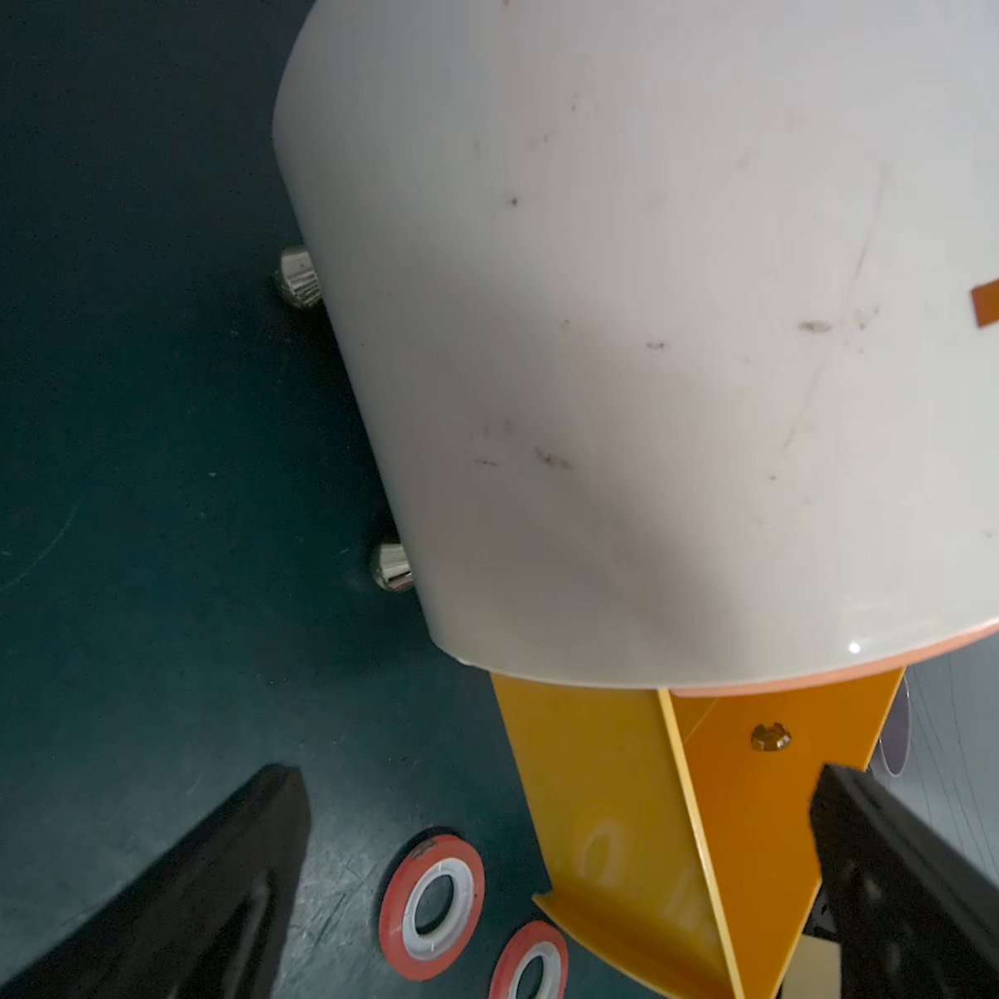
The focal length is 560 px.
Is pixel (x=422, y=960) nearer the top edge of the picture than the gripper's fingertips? no
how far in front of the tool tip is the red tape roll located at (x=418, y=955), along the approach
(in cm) 7.5
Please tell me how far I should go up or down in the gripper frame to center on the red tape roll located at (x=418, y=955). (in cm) down: 20.8
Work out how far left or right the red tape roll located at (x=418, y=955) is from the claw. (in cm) left: 6.7
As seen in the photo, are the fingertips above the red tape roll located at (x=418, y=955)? yes
